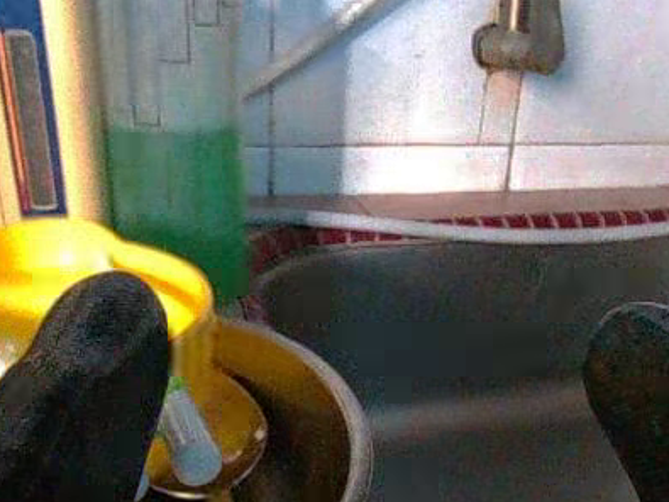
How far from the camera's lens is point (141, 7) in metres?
0.265

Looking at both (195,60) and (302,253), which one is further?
(302,253)

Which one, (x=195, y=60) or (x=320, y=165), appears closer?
(x=195, y=60)

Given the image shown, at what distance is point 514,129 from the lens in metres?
0.531

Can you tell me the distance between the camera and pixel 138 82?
0.901 feet

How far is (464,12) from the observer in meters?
0.489

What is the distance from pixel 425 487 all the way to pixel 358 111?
262 mm

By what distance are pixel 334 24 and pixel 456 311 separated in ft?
0.679

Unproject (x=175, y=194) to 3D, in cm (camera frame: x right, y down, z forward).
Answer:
(-6.7, -2.4, 29.2)

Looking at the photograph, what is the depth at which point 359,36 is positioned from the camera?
1.557 ft

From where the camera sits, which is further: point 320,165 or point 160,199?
point 320,165

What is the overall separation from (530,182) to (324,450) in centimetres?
40.7

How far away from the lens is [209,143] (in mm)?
290

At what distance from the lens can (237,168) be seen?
31.0 cm

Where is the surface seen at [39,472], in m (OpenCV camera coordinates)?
(-0.028, 0.021, 0.063)

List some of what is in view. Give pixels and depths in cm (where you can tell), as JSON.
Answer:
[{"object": "spoon", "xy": [214, 450]}, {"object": "steel bowl", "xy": [315, 482], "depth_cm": 18.4}]

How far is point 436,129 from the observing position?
513 millimetres

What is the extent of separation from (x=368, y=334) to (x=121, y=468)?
1.211 feet
